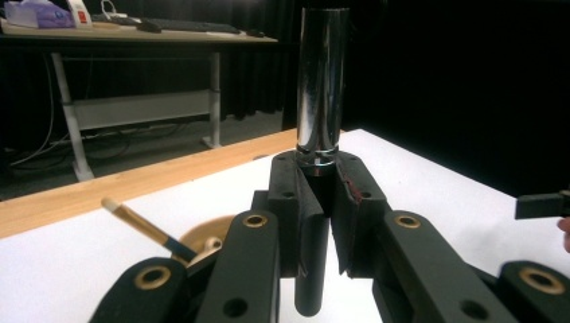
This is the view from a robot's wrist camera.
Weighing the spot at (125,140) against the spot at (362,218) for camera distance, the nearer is the spot at (362,218).
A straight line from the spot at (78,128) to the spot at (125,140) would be 50.4 centimetres long.
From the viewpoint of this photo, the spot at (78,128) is 139.1 centimetres away.
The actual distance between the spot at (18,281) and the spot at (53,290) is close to 3.1 centimetres.
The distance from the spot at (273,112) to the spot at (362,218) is 255.8 centimetres.
